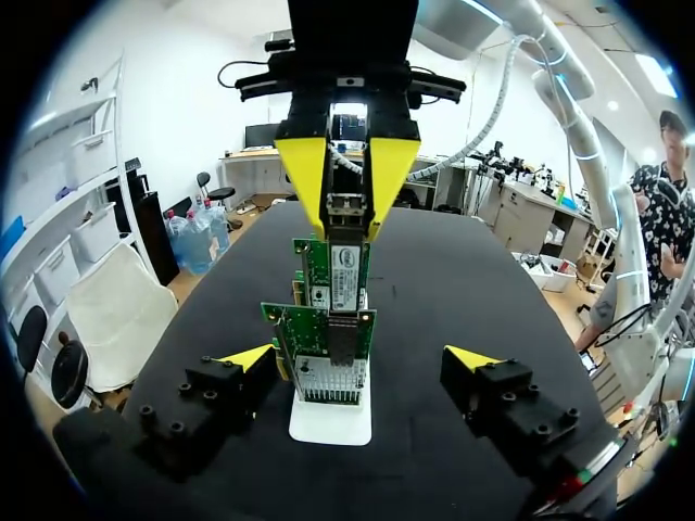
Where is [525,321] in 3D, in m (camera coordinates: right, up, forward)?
(0.290, -0.098, 0.310)

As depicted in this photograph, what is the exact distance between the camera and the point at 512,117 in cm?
204.2

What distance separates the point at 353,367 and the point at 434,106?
309.8 cm

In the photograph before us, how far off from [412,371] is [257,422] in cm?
18.4

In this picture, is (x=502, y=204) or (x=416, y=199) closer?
(x=502, y=204)

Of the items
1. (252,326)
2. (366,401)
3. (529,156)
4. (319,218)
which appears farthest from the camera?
(529,156)

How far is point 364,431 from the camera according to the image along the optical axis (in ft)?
0.590

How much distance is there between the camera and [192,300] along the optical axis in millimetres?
307

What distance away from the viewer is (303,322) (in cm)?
13.0

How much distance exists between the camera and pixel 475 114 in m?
2.187

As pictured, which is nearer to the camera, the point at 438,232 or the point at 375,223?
the point at 375,223

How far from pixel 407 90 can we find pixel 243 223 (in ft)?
8.552

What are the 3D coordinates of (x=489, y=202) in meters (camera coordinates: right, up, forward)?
(1.359, 0.653, 2.027)

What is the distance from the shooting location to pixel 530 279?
16.44 inches

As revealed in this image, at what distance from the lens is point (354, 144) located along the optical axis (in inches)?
97.14

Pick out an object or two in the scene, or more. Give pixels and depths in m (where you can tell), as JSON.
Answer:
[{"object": "card", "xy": [324, 340]}, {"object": "module", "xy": [346, 212], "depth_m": 0.081}]

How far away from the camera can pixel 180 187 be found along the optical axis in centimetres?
169.2

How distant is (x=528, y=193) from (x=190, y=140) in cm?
334.7
